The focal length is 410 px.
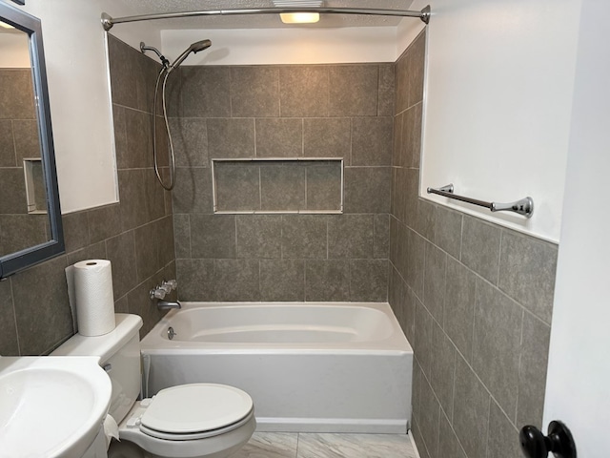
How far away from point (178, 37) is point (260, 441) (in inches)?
102

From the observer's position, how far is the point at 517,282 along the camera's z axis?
1.09 metres

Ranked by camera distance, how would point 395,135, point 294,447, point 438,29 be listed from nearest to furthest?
point 438,29
point 294,447
point 395,135

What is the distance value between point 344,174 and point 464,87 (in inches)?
56.5

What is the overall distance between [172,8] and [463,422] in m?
2.55

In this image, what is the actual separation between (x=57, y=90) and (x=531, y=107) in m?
1.70

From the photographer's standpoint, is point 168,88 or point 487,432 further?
point 168,88

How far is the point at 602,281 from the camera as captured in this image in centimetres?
55

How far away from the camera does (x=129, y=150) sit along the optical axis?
226 cm

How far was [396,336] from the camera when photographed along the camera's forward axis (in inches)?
96.8

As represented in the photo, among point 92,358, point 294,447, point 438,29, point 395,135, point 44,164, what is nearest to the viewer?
point 92,358

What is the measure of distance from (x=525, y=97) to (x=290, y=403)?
6.45 feet

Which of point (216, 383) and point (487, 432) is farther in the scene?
point (216, 383)

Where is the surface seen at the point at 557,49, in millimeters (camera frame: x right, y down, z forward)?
(563, -401, 921)

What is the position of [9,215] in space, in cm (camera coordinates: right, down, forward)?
(-98, -5, 136)

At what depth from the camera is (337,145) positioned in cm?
287

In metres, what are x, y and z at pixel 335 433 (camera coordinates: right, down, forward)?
(0.17, 1.17, 2.37)

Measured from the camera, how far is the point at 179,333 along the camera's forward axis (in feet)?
9.30

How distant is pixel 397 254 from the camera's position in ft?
8.75

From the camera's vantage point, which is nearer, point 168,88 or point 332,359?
point 332,359

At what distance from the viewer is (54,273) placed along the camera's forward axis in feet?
5.32

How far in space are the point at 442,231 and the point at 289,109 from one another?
5.03 feet

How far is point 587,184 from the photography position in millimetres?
587
